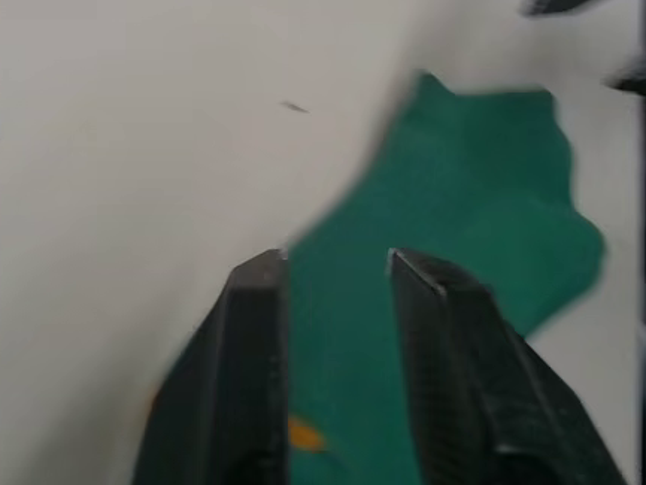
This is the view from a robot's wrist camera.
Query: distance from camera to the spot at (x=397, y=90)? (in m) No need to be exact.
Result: 0.27 m.
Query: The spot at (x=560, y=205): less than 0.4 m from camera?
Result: yes
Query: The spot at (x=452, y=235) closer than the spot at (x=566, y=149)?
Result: yes
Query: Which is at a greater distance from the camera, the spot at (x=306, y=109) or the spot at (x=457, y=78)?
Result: The spot at (x=457, y=78), I'd say.
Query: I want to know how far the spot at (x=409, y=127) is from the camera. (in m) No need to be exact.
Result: 0.25 m from the camera.
